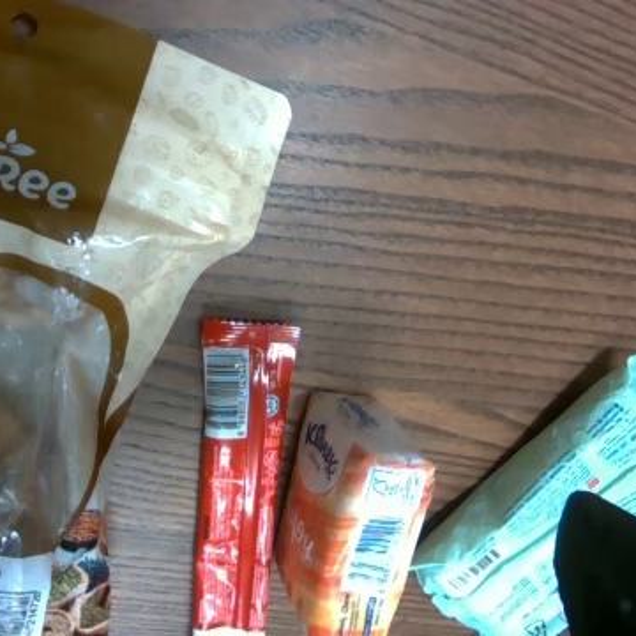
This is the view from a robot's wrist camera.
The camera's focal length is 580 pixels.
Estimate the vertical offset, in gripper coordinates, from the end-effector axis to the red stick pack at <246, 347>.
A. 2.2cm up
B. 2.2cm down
B
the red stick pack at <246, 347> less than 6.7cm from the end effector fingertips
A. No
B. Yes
A
